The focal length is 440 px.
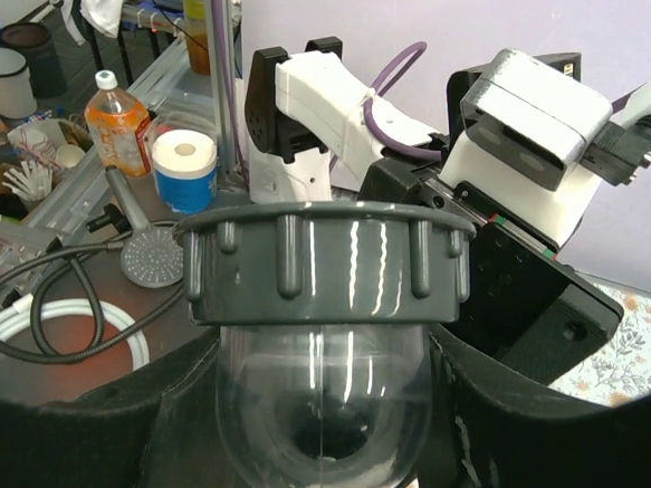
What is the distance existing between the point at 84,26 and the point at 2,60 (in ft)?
3.90

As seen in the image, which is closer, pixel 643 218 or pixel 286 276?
pixel 286 276

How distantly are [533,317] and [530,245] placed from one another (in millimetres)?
31

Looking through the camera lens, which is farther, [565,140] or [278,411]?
[565,140]

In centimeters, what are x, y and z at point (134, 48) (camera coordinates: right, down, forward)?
(-81.0, -82.9, 188.1)

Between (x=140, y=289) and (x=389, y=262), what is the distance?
2.304 feet

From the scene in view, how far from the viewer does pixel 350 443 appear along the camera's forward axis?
9.4cm

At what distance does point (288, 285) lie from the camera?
3.49 inches

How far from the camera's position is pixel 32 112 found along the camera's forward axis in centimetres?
217.8

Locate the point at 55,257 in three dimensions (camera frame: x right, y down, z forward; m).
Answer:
(-0.437, 0.022, 0.711)

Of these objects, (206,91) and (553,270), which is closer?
(553,270)

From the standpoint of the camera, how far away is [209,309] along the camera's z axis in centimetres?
9.8

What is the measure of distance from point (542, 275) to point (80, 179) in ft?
2.95

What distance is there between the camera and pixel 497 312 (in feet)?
0.62

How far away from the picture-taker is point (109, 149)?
813 mm

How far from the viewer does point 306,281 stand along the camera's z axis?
0.09 m

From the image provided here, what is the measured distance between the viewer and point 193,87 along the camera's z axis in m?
1.03
